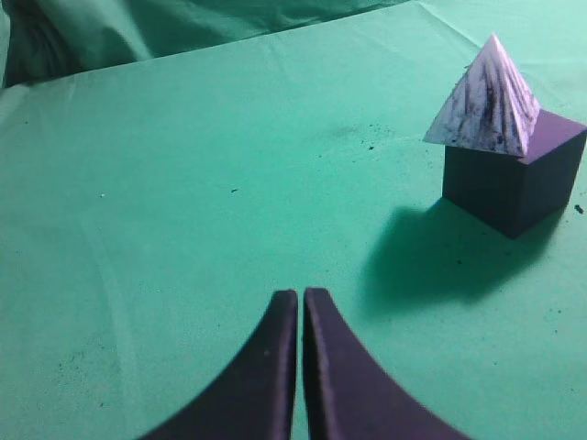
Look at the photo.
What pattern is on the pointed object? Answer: Pale, streaky marbling
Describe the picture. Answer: A pale, marbled pyramid rests on a dark purple cube on a speckled green surface, with two dark gripper fingers at the bottom.
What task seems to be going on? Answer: The robot seems to be stacking blocks.
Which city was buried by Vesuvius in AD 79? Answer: Pompeii was buried by the eruption.
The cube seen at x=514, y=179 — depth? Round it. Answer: Approx. 28 cm.
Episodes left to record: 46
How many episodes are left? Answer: 46 episodes
